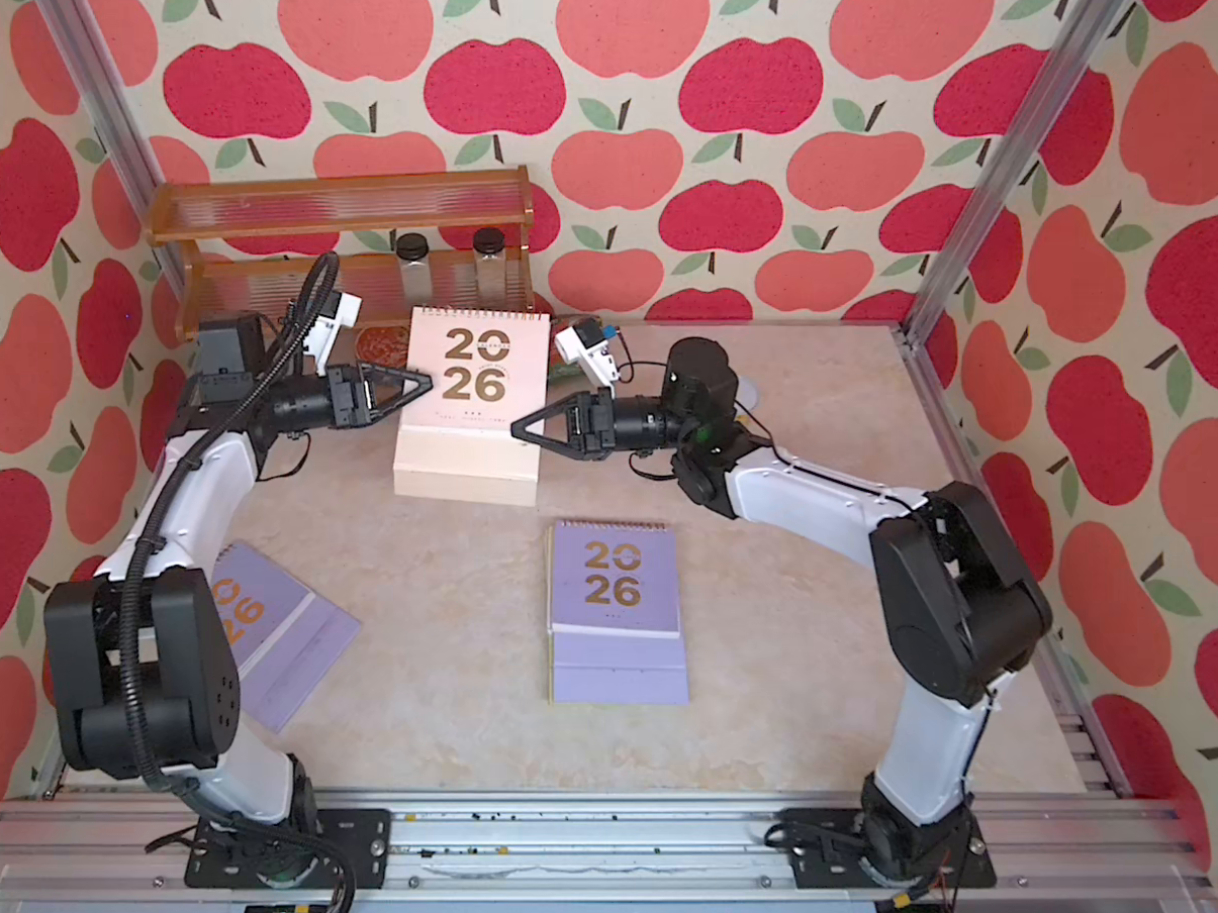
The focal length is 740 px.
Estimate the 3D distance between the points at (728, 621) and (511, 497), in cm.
34.8
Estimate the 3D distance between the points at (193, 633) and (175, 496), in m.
0.128
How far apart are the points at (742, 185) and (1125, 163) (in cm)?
43.7
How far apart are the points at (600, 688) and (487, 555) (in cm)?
22.6
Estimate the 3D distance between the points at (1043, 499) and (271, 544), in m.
1.013
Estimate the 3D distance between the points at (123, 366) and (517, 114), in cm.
63.8
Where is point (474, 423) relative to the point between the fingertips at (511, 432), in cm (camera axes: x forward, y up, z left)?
0.2, 0.9, 3.9
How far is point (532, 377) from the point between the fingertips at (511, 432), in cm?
6.4
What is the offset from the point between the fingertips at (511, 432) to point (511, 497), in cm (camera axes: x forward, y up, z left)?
0.6, -6.8, 0.0
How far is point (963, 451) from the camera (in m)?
1.125
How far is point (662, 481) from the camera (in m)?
0.764
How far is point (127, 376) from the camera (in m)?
1.027
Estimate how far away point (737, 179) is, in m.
1.070
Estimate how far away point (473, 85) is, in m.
0.967
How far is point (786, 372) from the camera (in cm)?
116.4
